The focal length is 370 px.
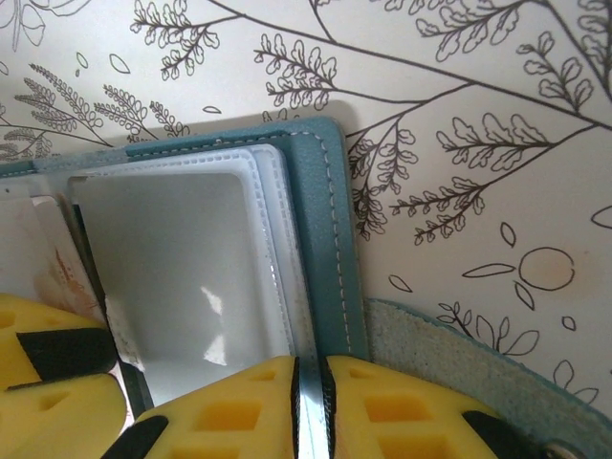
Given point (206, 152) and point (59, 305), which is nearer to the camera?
point (206, 152)

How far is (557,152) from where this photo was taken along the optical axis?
6.3 cm

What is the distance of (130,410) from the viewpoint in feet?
0.39

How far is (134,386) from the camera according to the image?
116mm

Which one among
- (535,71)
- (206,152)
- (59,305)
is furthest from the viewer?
(59,305)

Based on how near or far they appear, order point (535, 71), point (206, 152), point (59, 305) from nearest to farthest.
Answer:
point (535, 71), point (206, 152), point (59, 305)

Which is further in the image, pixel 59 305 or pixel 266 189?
pixel 59 305

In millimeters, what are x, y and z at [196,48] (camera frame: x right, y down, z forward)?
(-25, -41, 83)

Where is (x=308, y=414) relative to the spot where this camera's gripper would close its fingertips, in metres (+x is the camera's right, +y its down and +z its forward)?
(-0.001, 0.012, 0.002)

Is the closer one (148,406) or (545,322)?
(545,322)

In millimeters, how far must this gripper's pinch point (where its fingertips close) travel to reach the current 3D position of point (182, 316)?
37

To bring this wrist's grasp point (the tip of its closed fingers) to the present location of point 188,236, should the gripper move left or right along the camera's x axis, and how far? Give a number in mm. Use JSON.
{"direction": "left", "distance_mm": 30}

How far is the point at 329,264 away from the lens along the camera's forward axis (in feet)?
0.26

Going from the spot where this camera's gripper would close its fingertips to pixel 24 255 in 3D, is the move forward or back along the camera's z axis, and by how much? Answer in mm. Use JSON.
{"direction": "forward", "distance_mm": 21}

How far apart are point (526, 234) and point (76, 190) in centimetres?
10.8

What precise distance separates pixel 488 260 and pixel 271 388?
4.9cm

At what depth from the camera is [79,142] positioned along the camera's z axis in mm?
107

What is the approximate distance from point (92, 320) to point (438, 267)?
101 mm

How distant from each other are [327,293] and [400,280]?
0.02m

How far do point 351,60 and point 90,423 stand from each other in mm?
98

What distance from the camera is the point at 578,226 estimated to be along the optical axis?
65mm

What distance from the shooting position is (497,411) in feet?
0.21

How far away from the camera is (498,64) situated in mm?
62

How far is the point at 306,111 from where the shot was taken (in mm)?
78

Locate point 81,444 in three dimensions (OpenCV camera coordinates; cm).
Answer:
(-5.1, 4.9, 8.4)

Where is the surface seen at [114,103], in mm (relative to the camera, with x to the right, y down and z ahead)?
(-51, -33, 98)
